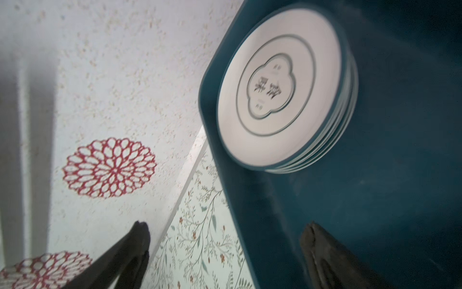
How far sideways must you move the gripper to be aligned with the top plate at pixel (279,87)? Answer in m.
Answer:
right: 0.065 m
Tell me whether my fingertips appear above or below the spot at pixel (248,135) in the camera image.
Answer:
below
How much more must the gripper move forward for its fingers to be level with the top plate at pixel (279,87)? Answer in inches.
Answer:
5.7 in
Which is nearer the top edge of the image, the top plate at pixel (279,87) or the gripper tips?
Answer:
the top plate at pixel (279,87)
